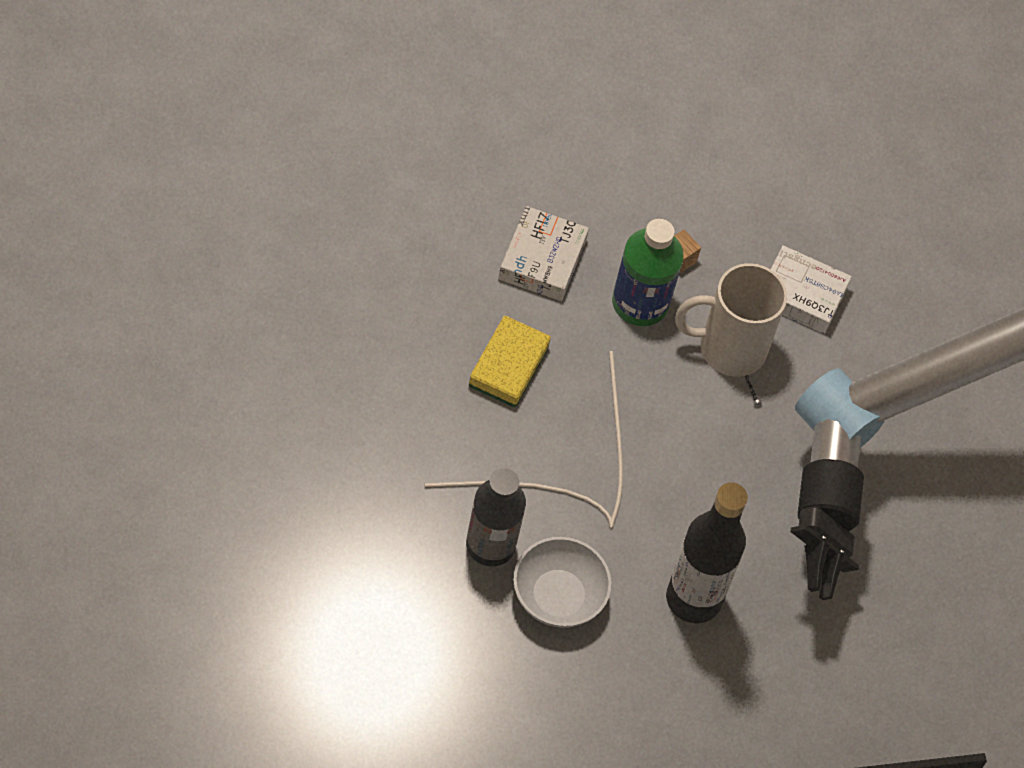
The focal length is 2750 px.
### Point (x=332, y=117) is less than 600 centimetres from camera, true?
yes

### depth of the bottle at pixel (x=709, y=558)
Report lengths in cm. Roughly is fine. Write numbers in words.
two hundred seventy-three centimetres

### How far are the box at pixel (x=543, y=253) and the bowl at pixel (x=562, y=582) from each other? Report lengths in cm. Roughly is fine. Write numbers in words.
thirty-nine centimetres

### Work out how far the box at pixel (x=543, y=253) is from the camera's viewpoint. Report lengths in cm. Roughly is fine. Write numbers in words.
three hundred three centimetres

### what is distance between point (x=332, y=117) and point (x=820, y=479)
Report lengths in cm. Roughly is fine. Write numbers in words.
seventy-two centimetres

